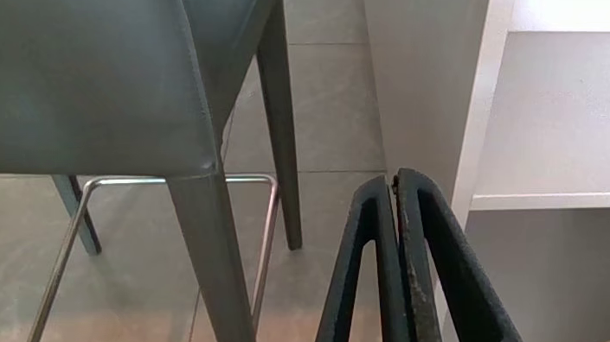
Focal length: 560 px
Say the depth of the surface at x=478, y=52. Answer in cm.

42.6 cm

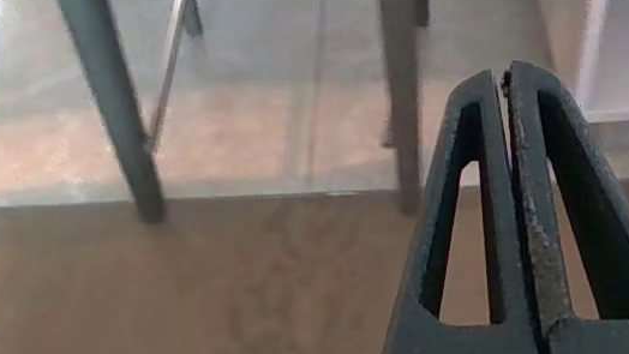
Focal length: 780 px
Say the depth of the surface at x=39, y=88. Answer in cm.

135.0 cm

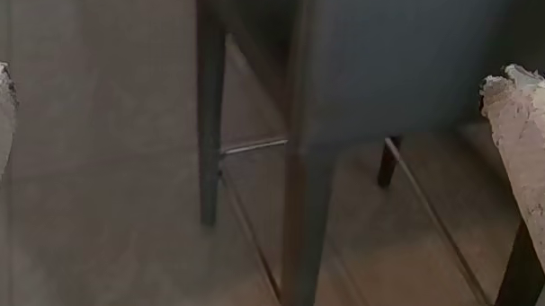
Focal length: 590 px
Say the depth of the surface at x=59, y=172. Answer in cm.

130.0 cm

